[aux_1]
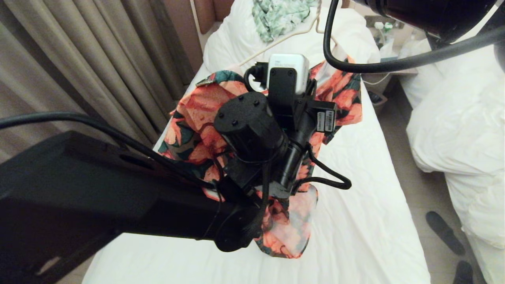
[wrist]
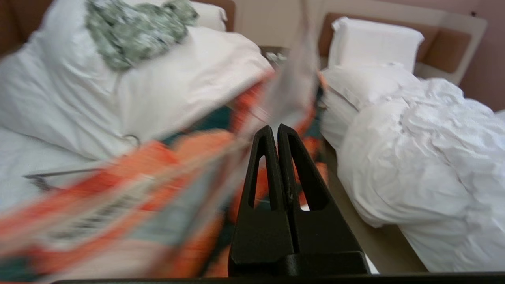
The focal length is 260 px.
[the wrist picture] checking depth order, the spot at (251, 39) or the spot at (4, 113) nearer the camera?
the spot at (4, 113)

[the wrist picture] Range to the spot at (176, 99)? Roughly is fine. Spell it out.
eighty-five centimetres

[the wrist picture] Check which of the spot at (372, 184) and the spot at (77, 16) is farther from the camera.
the spot at (372, 184)

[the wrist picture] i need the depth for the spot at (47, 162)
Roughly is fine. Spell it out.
eighty-three centimetres

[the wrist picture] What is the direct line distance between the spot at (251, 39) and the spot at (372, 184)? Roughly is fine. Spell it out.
one hundred twenty-three centimetres

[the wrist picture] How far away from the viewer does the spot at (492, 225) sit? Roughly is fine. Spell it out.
seventy-seven centimetres

